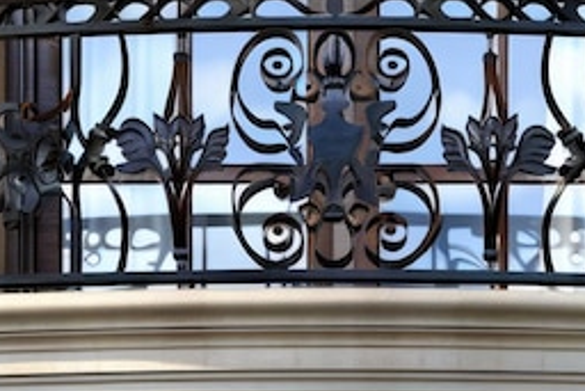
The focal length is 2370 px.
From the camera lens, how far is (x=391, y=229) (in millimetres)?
6664

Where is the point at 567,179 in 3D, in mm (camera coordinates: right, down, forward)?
(769, -44, 6609)

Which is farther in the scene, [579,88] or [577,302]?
[579,88]

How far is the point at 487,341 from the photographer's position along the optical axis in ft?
21.0

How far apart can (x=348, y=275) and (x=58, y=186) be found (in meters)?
0.88

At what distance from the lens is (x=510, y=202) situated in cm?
748

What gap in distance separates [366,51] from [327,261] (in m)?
0.62

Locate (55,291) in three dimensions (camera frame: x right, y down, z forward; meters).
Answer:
(-0.69, 0.28, 6.91)

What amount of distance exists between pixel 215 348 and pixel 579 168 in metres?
1.15

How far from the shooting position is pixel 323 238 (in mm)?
7464

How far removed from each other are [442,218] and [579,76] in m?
0.71

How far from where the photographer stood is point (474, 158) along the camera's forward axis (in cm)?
736

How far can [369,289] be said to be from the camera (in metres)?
6.35

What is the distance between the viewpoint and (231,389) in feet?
21.0

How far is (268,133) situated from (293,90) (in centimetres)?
85

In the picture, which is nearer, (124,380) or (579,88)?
(124,380)

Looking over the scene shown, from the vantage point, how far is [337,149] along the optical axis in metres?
6.49

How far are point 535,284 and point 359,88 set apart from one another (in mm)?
748

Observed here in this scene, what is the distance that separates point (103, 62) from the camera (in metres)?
7.66

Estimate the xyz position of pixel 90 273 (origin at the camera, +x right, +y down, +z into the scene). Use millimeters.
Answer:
(-566, 217, 6660)
